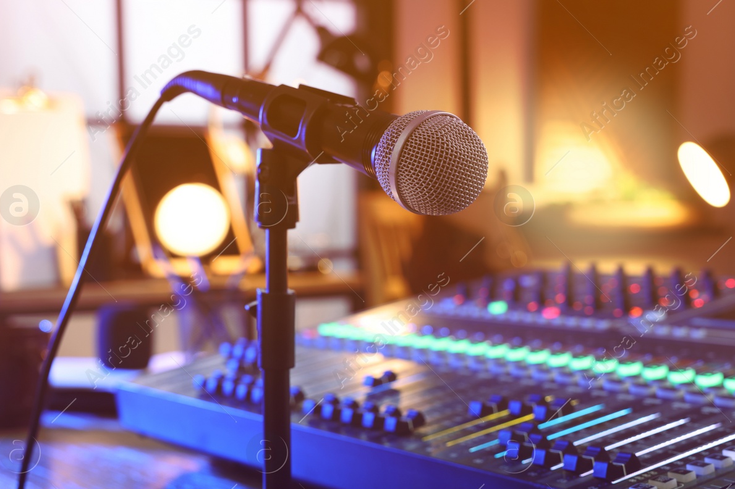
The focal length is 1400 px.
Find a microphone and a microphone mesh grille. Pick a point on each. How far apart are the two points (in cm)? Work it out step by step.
Microphone: pixel (360, 136), depth: about 86.8 cm
Microphone mesh grille: pixel (433, 164), depth: about 83.8 cm
Offset in the image plane: about 4.9 cm
Depth offset = 86.8 - 83.8 = 3.0 cm
Distance = sqrt(offset in the image plane^2 + depth offset^2) = sqrt(4.9^2 + 3.0^2) = 5.7 cm
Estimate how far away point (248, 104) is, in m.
0.94
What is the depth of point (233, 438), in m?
1.20
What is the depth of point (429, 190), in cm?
84.5
